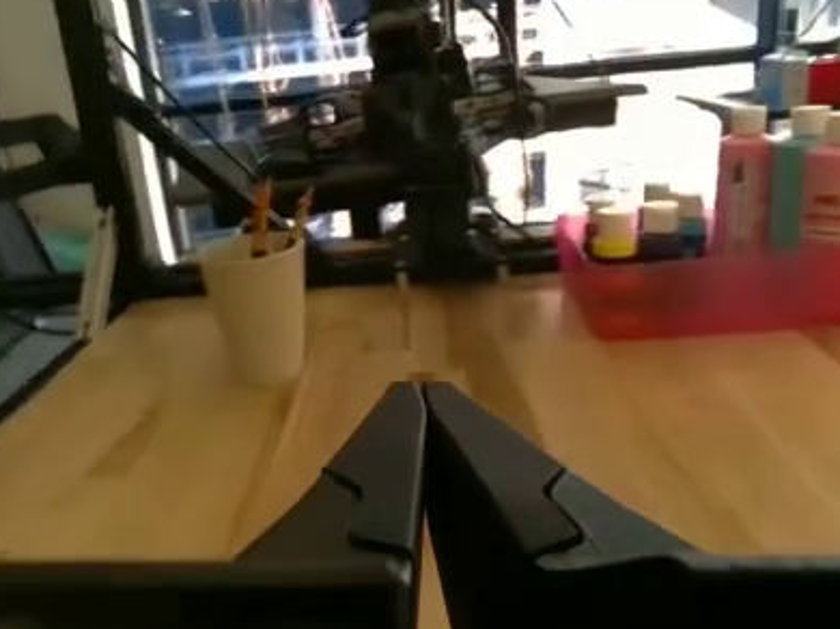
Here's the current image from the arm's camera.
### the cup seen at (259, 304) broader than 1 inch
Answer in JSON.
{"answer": true}

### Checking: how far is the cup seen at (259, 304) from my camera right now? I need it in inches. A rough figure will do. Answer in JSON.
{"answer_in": 21}

